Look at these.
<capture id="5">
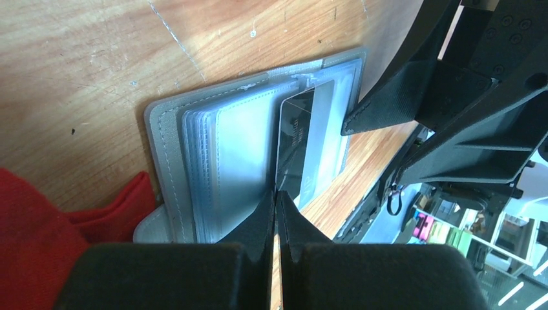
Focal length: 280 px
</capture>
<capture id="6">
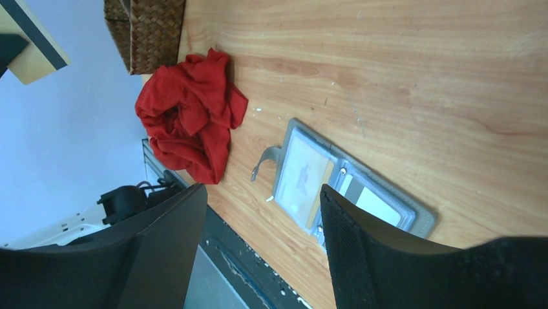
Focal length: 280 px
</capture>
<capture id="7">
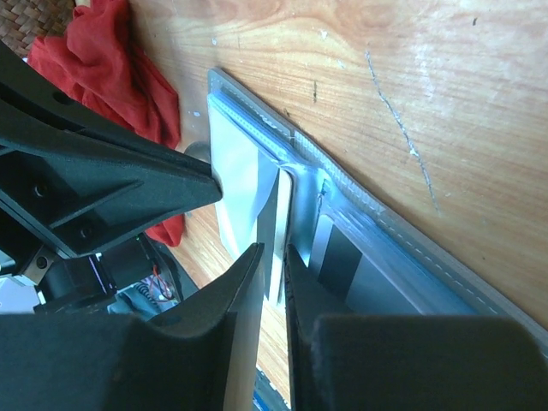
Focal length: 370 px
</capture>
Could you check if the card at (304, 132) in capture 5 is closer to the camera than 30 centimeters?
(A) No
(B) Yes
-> B
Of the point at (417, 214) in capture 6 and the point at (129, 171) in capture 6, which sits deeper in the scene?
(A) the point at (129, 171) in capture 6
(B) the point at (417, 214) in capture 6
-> A
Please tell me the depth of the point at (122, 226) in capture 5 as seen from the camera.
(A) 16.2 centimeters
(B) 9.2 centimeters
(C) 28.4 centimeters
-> B
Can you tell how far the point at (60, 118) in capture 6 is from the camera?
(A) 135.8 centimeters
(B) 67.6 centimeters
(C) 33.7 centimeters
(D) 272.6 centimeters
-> B
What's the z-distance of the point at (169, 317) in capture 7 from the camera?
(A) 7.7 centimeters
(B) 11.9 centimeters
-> A
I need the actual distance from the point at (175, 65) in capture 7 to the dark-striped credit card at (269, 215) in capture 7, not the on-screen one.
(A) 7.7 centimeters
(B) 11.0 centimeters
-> B
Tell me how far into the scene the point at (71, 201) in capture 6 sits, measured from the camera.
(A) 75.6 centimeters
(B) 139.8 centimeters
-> A
